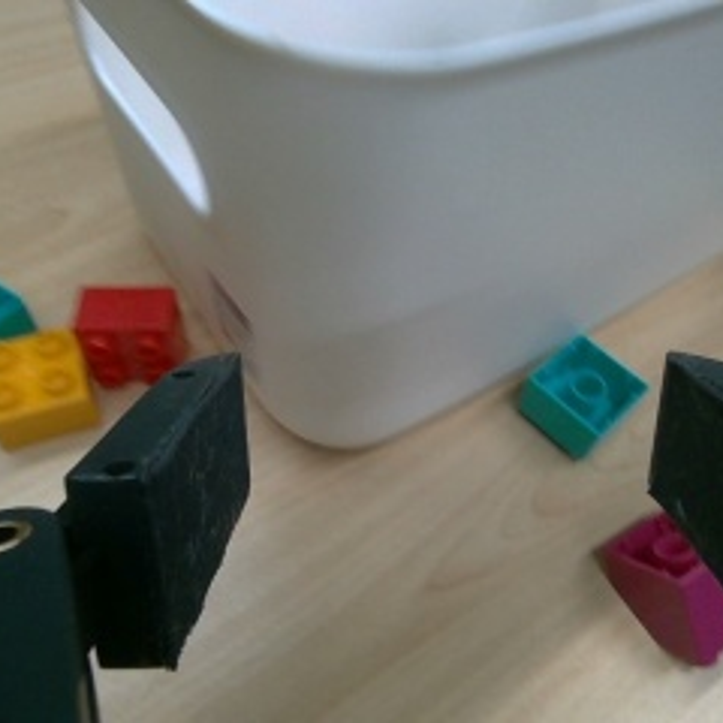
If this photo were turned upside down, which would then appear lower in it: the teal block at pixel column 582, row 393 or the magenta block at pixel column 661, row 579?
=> The teal block
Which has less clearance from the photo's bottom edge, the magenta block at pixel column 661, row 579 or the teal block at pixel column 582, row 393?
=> The magenta block
